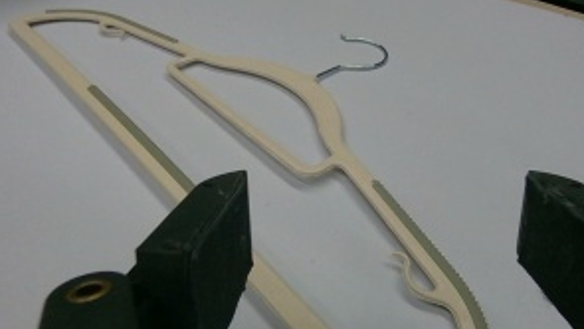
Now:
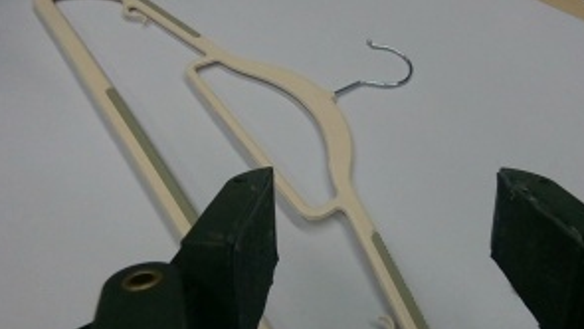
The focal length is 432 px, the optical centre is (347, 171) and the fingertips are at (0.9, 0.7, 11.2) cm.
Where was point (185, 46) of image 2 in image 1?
[163, 51]
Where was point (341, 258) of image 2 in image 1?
[344, 207]
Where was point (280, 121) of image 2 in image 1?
[266, 103]
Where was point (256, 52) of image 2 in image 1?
[235, 51]
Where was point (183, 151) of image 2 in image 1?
[171, 135]
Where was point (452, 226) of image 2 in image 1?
[451, 173]
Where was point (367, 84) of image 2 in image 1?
[346, 68]
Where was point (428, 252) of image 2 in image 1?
[432, 196]
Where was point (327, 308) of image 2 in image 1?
[336, 252]
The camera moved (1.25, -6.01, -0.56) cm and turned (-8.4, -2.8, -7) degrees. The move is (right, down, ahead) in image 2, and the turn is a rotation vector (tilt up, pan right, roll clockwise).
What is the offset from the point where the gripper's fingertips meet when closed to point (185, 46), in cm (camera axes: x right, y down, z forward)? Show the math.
Match in image 1: (163, 51)
Lens distortion: small
With the camera's turn undone = (163, 51) rotated by (8.4, 2.8, 7) degrees = (198, -39)
Shift in y = -39 - 46 = -85 px
Pixels from centre = -39 - 171 = -210 px
Depth = (focal length * move down - pixels from centre * move ahead) / shift = (432 * (-6.01) - (-210) * (-0.56)) / (-85) = (-2596.32 - 117.6) / (-85) = -2713.92 / (-85) = 31.9 cm
Right of the camera = (x - centre x) * depth / focal length = (185 - 347) * 31.9 / 432 = -12.0 cm
Down from the camera = (y - centre y) * depth / focal length = (46 - 171) * 31.9 / 432 = -9.2 cm
Offset = (right, down, depth) - fingertips = (-12.0, -9.2, 31.9) - (0.9, 0.7, 11.2) = (-12.9, -9.9, 20.7) cm
Between the fingers? no
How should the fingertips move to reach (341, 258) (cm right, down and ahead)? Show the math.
Match in image 1: (344, 207)
Lens distortion: small
With the camera's turn undone = (344, 207) rotated by (8.4, 2.8, 7) degrees = (365, 144)
Shift in y = 144 - 258 = -114 px
Pixels from centre = 144 - 171 = -27 px
Depth = (focal length * move down - pixels from centre * move ahead) / shift = (432 * (-6.01) - (-27) * (-0.56)) / (-114) = (-2596.32 - 15.12) / (-114) = -2611.44 / (-114) = 22.9 cm
Right of the camera = (x - centre x) * depth / focal length = (341 - 347) * 22.9 / 432 = -0.3 cm
Down from the camera = (y - centre y) * depth / focal length = (258 - 171) * 22.9 / 432 = 4.6 cm
Offset = (right, down, depth) - fingertips = (-0.3, 4.6, 22.9) - (0.9, 0.7, 11.2) = (-1.2, 3.9, 11.7) cm
Between the fingers? no
